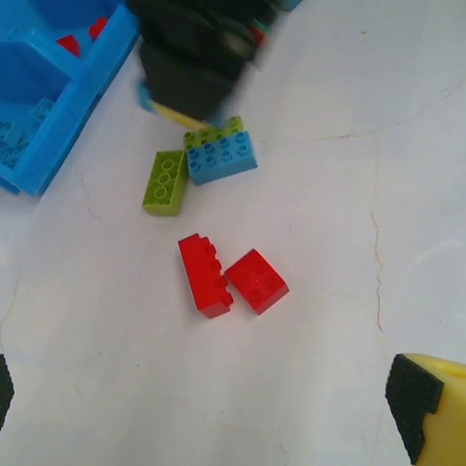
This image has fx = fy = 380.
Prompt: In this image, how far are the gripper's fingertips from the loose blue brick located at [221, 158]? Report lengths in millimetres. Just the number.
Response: 286

